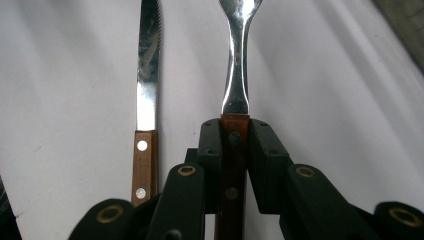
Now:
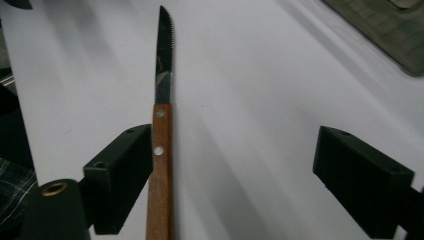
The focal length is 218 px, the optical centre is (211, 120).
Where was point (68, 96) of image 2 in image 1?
[33, 102]
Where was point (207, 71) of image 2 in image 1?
[202, 86]
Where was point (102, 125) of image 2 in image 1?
[76, 145]
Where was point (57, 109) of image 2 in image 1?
[22, 118]
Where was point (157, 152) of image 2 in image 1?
[139, 195]
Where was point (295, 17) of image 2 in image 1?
[324, 15]
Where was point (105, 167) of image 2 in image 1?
on the gripper
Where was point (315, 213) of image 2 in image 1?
out of view
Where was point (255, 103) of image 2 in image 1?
hidden
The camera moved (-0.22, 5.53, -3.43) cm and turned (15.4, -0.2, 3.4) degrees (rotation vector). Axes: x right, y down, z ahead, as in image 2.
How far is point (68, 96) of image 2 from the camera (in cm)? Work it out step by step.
In image 1: (33, 102)
Lens distortion: small
Corrected for the turn = (33, 102) rotated by (-15.4, 0.2, -3.4) degrees = (32, 172)
Parallax in y = 172 - 96 = 76 px
Pixels from centre = 172 - 120 = 52 px
Depth = (focal length × move down - pixels from centre × move ahead) / parallax = (218 × 5.53 - 52 × (-3.43)) / 76 = (1205.54 - (-178.36)) / 76 = 1383.9 / 76 = 18.2 cm
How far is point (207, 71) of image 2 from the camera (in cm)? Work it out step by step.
In image 1: (202, 86)
Lens distortion: small
Corrected for the turn = (202, 86) rotated by (-15.4, 0.2, -3.4) degrees = (203, 146)
Parallax in y = 146 - 71 = 75 px
Pixels from centre = 146 - 120 = 26 px
Depth = (focal length × move down - pixels from centre × move ahead) / parallax = (218 × 5.53 - 26 × (-3.43)) / 75 = (1205.54 - (-89.18)) / 75 = 1294.72 / 75 = 17.3 cm
